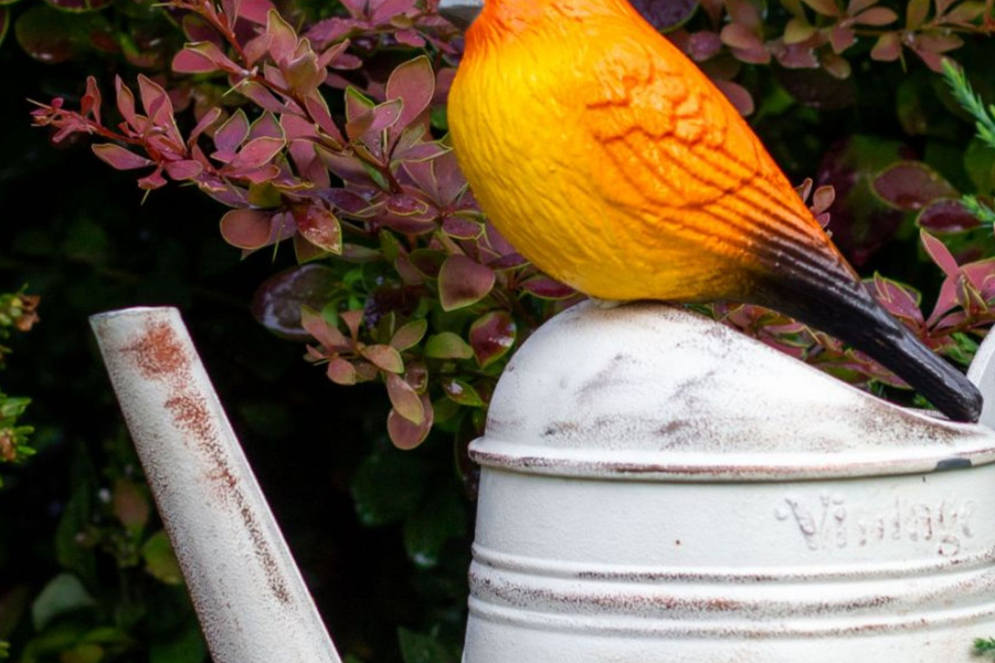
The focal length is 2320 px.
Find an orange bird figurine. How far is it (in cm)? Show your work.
Location: (645, 164)
Opposite edges: (442, 0), (972, 420)
Span in the image = √((972 - 442)² + (420 - 0)²) = 676 px
Actual span ≈ 13.8 cm
Distance = focal length × actual span / span in the image = 2320 × 13.8 / 676 = 47.4 cm
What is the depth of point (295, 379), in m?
0.706
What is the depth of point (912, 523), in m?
0.458
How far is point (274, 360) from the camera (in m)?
0.684
